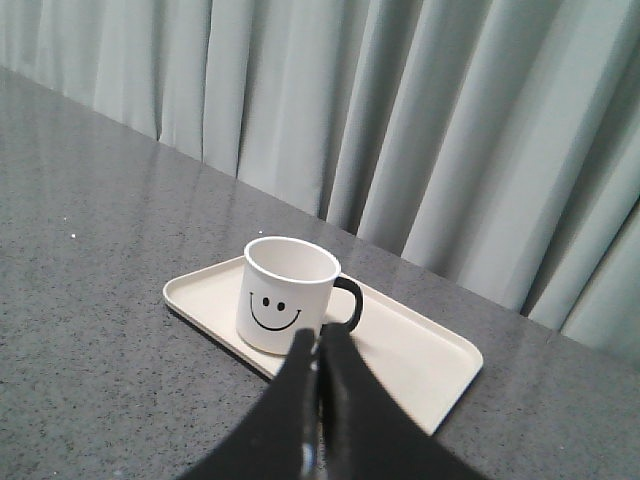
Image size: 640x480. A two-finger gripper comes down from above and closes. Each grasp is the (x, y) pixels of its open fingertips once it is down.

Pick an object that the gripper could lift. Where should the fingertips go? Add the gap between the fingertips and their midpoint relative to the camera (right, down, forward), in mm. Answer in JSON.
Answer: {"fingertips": [[143, 313], [192, 295]], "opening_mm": 61, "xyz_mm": [-152, 77, 508]}

